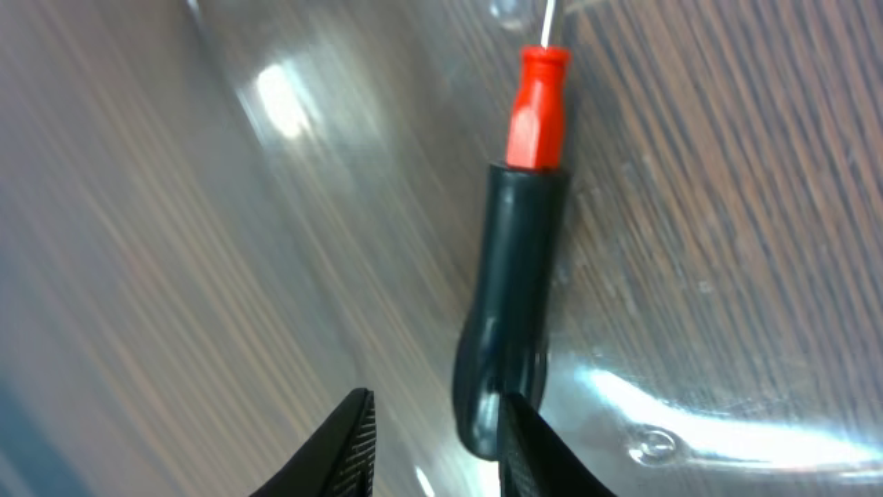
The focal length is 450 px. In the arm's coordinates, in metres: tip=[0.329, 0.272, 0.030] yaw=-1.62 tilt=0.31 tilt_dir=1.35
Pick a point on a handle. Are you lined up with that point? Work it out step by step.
Handle: pixel (501, 349)
Going straight down, the gripper lands at: (461, 356)
Offset right in the picture: about 0.010 m
Offset up in the picture: about 0.004 m
Picture right, in the arm's axes = (cos(yaw), sin(yaw)) = (cos(-1.62), sin(-1.62)) = (-0.049, -0.999)
Picture up, in the arm's axes = (-sin(yaw), cos(yaw)) = (0.999, -0.049)
Move = offset right * picture right + offset up * picture up = 0.010 * (-0.049, -0.999) + 0.004 * (0.999, -0.049) = (0.004, -0.010) m
Target = tip + move = (0.329, 0.272) + (0.004, -0.010) = (0.333, 0.262) m
Length of the move = sqrt(0.004^2 + (-0.010)^2) = 0.011 m
Lined up (within 0.02 m)? 0.011 < 0.02, so yes
